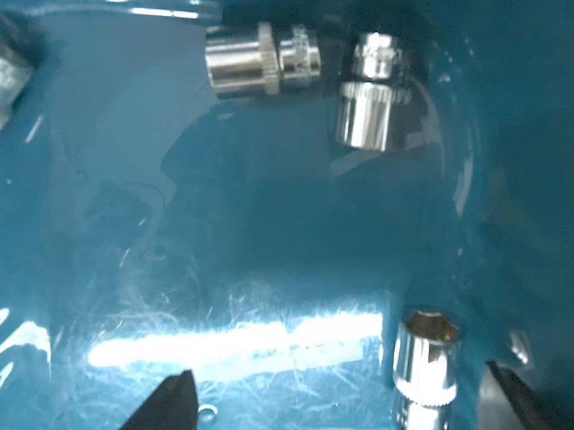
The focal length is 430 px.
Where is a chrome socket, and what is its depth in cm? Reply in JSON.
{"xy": [426, 337], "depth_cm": 11.4}
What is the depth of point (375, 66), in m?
0.101
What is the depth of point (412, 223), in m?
0.120
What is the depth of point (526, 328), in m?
0.096
